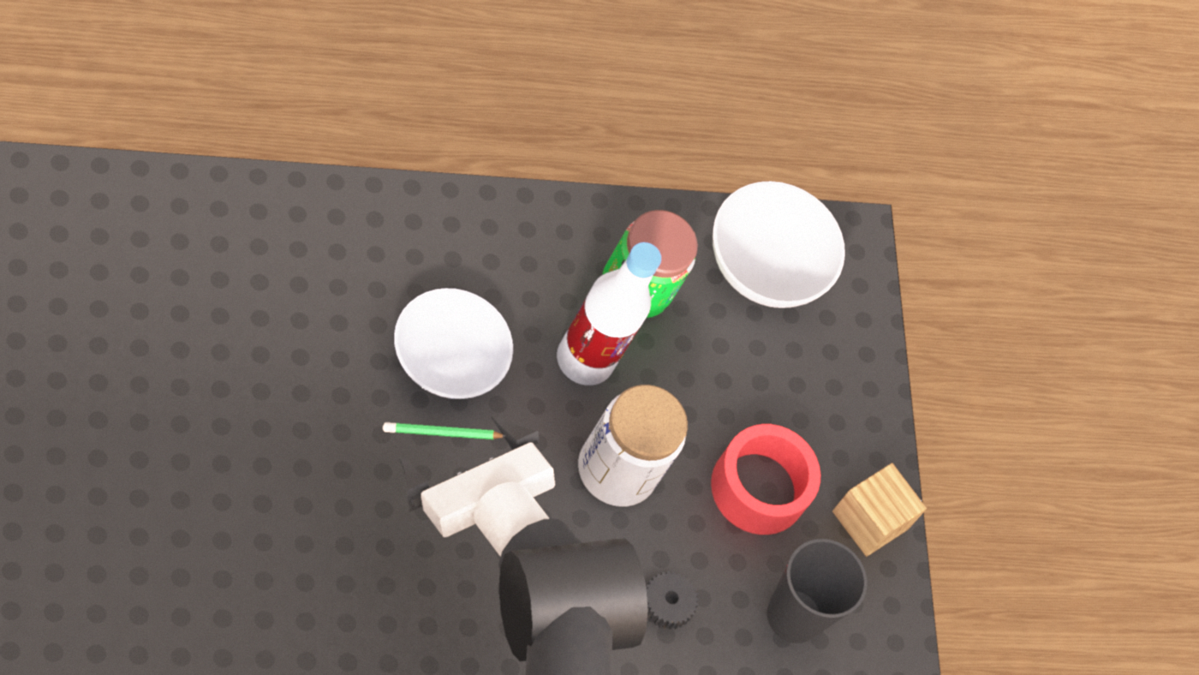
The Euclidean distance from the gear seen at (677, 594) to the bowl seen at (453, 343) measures 34 centimetres.
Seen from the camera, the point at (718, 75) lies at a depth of 431 centimetres.
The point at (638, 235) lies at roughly 332 centimetres from the camera.
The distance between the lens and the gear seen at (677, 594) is 326 centimetres.
